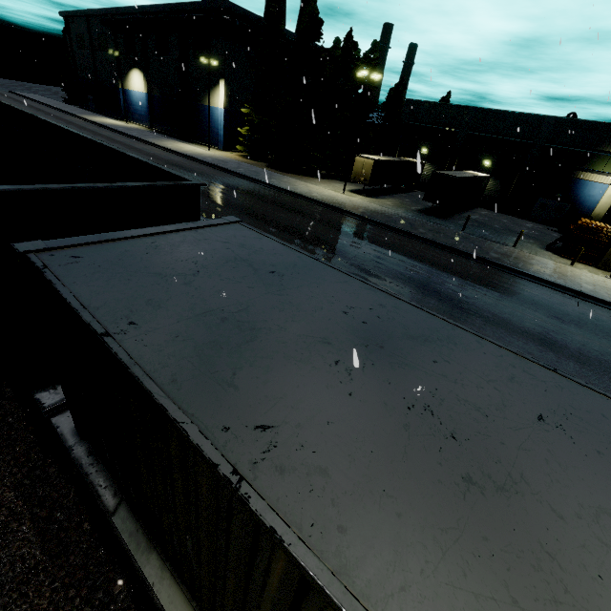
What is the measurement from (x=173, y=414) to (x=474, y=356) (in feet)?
7.44

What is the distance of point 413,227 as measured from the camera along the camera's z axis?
901 inches

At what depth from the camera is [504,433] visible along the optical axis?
1.86m

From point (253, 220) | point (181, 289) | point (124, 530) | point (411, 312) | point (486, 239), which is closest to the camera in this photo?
point (181, 289)

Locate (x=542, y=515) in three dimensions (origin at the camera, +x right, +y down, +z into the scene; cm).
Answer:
(114, 100, 146)

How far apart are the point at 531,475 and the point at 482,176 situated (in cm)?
3895

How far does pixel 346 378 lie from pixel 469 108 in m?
45.1

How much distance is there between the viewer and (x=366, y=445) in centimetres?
163

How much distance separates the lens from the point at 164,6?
41438 mm

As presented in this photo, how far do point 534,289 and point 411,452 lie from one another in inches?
750

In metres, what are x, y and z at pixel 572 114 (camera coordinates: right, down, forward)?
(29.53, -21.19, 33.81)

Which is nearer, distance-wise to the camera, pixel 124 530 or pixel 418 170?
pixel 418 170

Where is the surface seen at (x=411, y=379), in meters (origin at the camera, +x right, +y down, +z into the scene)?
(0.75, 0.52, 2.14)

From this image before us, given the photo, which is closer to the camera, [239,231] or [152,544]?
[152,544]

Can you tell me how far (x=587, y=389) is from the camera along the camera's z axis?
238 cm

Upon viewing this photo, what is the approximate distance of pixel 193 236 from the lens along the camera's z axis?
372 centimetres

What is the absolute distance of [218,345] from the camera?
6.95 ft

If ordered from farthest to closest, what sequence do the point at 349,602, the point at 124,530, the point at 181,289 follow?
the point at 124,530, the point at 181,289, the point at 349,602

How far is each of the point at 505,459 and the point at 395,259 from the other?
16.3 metres

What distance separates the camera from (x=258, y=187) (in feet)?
89.7

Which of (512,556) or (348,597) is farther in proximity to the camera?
(512,556)

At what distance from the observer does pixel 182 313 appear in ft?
7.74

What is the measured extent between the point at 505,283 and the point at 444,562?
18.7 meters
